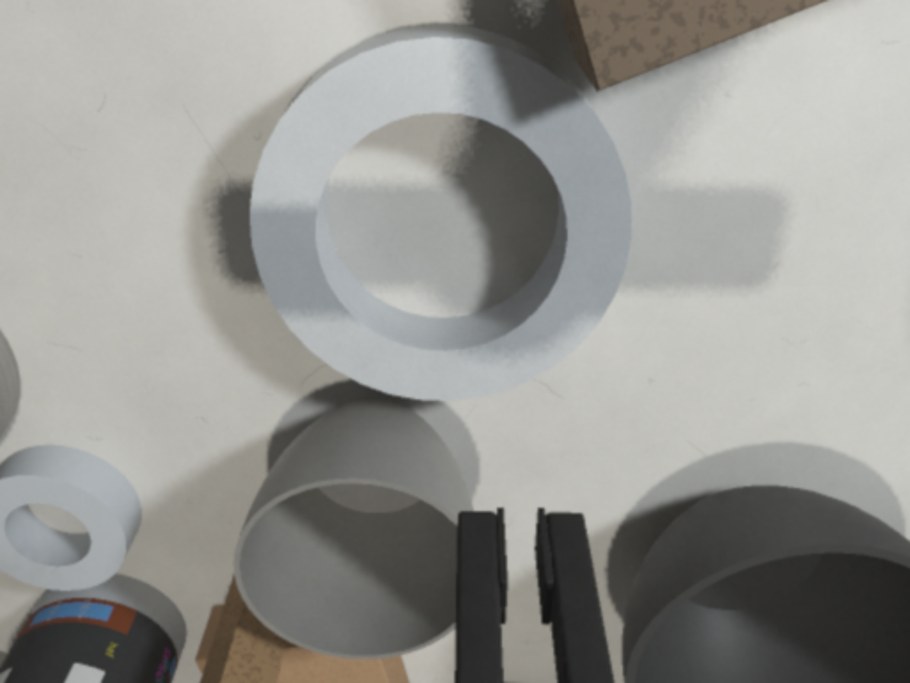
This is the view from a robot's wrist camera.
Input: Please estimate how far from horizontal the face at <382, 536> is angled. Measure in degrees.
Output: 70
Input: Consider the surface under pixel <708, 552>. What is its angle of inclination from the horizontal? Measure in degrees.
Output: 83
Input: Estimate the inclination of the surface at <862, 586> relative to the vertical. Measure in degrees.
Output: 31
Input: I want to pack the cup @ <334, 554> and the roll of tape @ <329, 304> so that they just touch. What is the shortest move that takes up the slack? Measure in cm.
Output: 0.9
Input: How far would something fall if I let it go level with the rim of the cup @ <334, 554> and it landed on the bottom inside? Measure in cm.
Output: 6.1
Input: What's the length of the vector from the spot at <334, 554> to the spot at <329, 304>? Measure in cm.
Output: 10.6
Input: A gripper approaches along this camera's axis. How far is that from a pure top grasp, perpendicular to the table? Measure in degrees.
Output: 29
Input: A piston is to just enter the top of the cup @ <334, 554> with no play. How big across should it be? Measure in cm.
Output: 7.6
